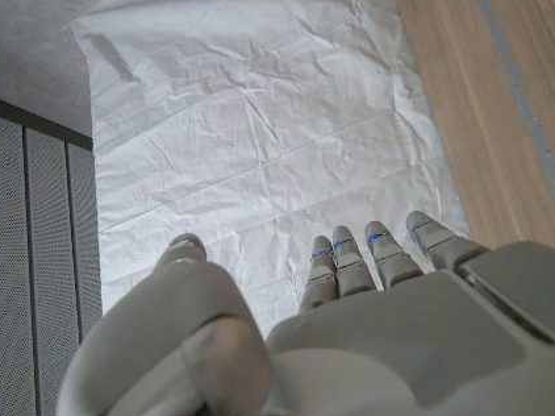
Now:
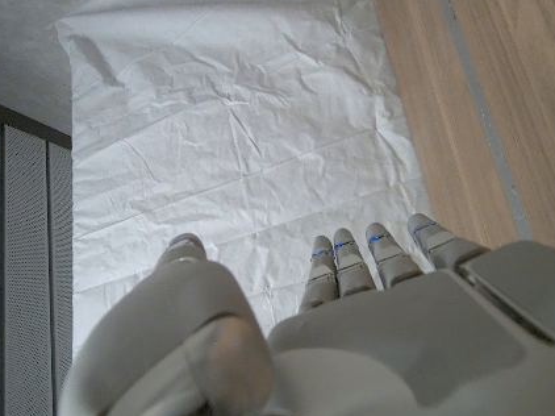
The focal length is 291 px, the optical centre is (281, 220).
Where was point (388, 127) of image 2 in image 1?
[407, 105]
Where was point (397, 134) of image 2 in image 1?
[417, 113]
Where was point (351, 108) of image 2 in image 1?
[369, 89]
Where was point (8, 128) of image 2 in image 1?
[29, 131]
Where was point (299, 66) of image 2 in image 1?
[314, 49]
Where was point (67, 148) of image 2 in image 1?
[86, 147]
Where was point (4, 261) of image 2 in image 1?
[32, 258]
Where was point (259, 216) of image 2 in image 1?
[279, 202]
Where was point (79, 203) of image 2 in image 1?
[103, 197]
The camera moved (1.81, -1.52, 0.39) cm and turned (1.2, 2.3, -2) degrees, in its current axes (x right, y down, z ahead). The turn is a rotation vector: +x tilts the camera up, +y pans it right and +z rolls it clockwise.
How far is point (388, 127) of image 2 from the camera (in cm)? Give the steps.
In image 1: (407, 105)
Lens distortion: small, but non-square pixels can throw off triangulation
Depth by eye ≈ 58.2 cm
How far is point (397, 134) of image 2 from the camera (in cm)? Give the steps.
In image 1: (417, 113)
Lens distortion: small, but non-square pixels can throw off triangulation
Depth by eye ≈ 57.7 cm
